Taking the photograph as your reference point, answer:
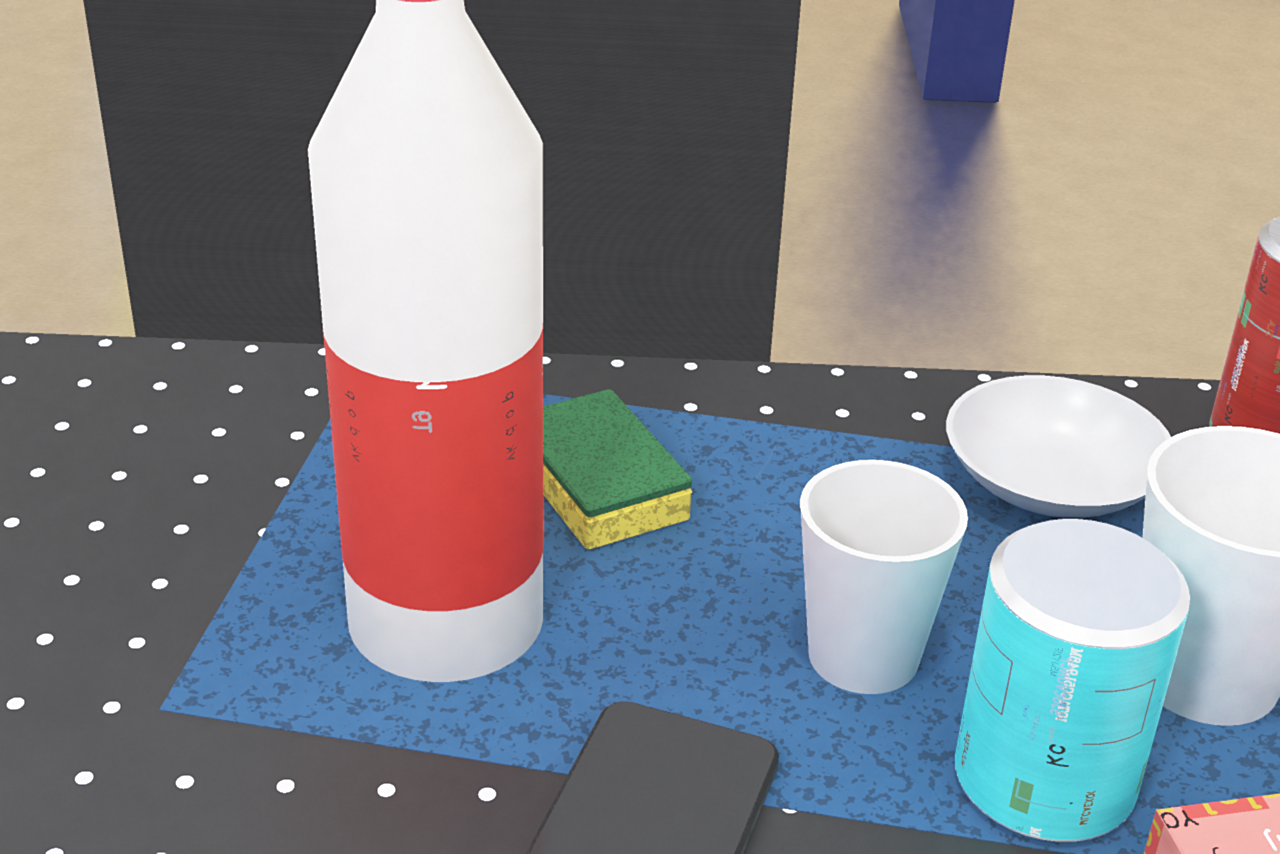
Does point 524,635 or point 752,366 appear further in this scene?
point 752,366

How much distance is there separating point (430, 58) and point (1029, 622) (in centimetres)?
29.7

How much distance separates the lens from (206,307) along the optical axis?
6.978 feet

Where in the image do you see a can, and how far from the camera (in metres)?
(1069, 677), 0.645 metres

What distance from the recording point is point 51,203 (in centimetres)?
274.7

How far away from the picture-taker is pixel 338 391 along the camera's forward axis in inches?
27.48

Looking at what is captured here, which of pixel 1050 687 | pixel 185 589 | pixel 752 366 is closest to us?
pixel 1050 687

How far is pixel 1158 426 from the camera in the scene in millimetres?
891

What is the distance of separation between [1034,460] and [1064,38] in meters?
2.713

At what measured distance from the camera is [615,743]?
723 millimetres

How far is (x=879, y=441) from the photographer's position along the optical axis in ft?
3.022

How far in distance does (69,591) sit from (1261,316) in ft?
1.924

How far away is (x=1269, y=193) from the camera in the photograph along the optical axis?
290.4 centimetres

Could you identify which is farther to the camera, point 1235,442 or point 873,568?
point 1235,442

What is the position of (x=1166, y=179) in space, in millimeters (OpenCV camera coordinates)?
(877, -412, 2935)

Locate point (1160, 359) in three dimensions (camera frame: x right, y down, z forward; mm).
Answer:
(729, -95, 2468)

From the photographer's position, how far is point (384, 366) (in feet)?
2.206

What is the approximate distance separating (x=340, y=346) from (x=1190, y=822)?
372mm
